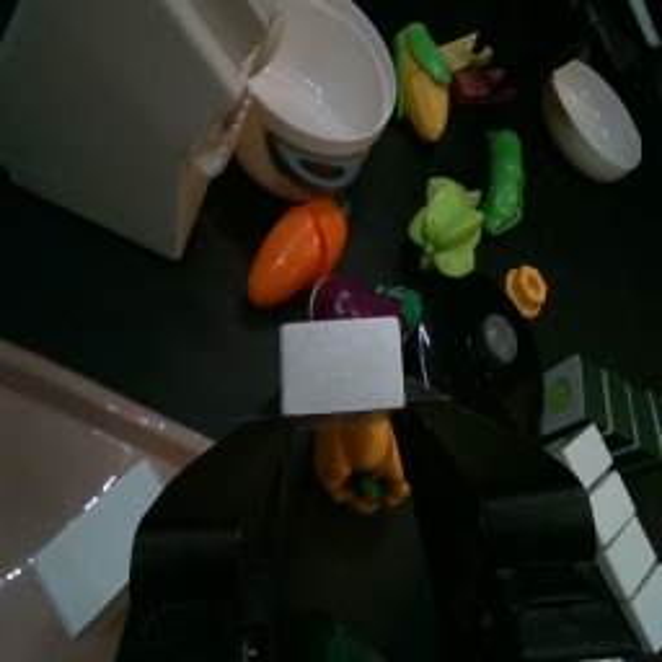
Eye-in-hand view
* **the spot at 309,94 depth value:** 29 centimeters
